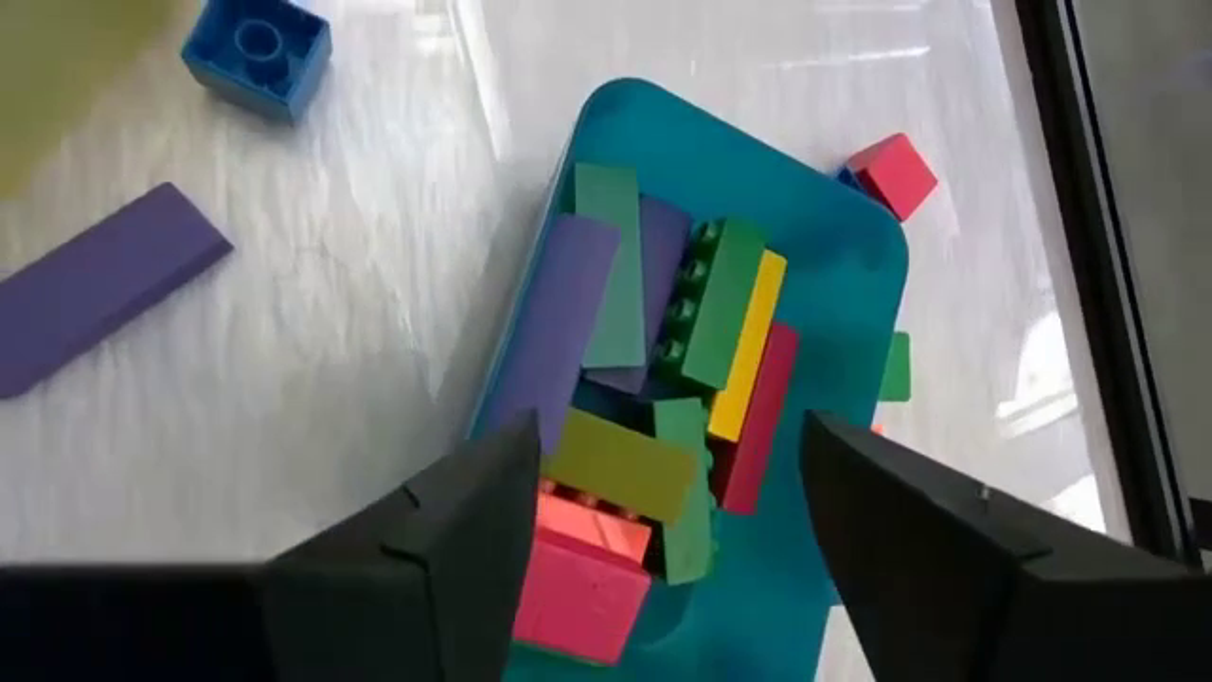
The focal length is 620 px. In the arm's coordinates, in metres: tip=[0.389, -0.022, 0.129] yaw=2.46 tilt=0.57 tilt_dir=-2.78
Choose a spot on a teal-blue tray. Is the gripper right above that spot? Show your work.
Teal-blue tray: at (862, 302)
Spot straight below the gripper: (556, 437)
Offset right in the image ≈ 0.114 m
Offset up in the image ≈ 0.048 m
Image right, in the arm's axes = (cos(yaw), sin(yaw)) = (cos(2.46), sin(2.46)) = (-0.777, 0.630)
Image up, in the arm's axes = (-sin(yaw), cos(yaw)) = (-0.630, -0.777)
Move = offset right · image right + offset up · image up = 0.114 · (-0.777, 0.630) + 0.048 · (-0.630, -0.777) = (-0.119, 0.035) m
Goal = tip + move = (0.389, -0.022) + (-0.119, 0.035) = (0.270, 0.013) m
Length of the move = √((-0.119)² + 0.035²) = 0.124 m
Lined up (within 0.02 m)? 0.124 ≥ 0.02, so no
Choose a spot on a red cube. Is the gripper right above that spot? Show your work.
Red cube: at (887, 175)
Spot straight below the gripper: (556, 437)
Offset right in the image ≈ 0.149 m
Offset up in the image ≈ 0.109 m
Image right, in the arm's axes = (cos(yaw), sin(yaw)) = (cos(2.46), sin(2.46)) = (-0.777, 0.630)
Image up, in the arm's axes = (-sin(yaw), cos(yaw)) = (-0.630, -0.777)
Move = offset right · image right + offset up · image up = 0.149 · (-0.777, 0.630) + 0.109 · (-0.630, -0.777) = (-0.184, 0.009) m
Goal = tip + move = (0.389, -0.022) + (-0.184, 0.009) = (0.205, -0.013) m
Length of the move = √((-0.184)² + 0.009²) = 0.184 m
Lined up (within 0.02 m)? 0.184 ≥ 0.02, so no
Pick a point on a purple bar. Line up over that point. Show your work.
Purple bar: at (105, 285)
Spot straight below the gripper: (556, 437)
Offset right in the image ≈ -0.129 m
Offset up in the image ≈ 0.043 m
Image right, in the arm's axes = (cos(yaw), sin(yaw)) = (cos(2.46), sin(2.46)) = (-0.777, 0.630)
Image up, in the arm's axes = (-sin(yaw), cos(yaw)) = (-0.630, -0.777)
Move = offset right · image right + offset up · image up = -0.129 · (-0.777, 0.630) + 0.043 · (-0.630, -0.777) = (0.073, -0.115) m
Goal = tip + move = (0.389, -0.022) + (0.073, -0.115) = (0.462, -0.137) m
Length of the move = √(0.073² + (-0.115)²) = 0.136 m
Lined up before the move (within 0.02 m)? 0.136 ≥ 0.02, so no
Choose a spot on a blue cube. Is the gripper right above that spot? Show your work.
Blue cube: at (256, 46)
Spot straight below the gripper: (556, 437)
Offset right in the image ≈ -0.093 m
Offset up in the image ≈ 0.121 m
Image right, in the arm's axes = (cos(yaw), sin(yaw)) = (cos(2.46), sin(2.46)) = (-0.777, 0.630)
Image up, in the arm's axes = (-sin(yaw), cos(yaw)) = (-0.630, -0.777)
Move = offset right · image right + offset up · image up = -0.093 · (-0.777, 0.630) + 0.121 · (-0.630, -0.777) = (-0.004, -0.153) m
Goal = tip + move = (0.389, -0.022) + (-0.004, -0.153) = (0.385, -0.175) m
Length of the move = √((-0.004)² + (-0.153)²) = 0.153 m
Lined up (within 0.02 m)? 0.153 ≥ 0.02, so no
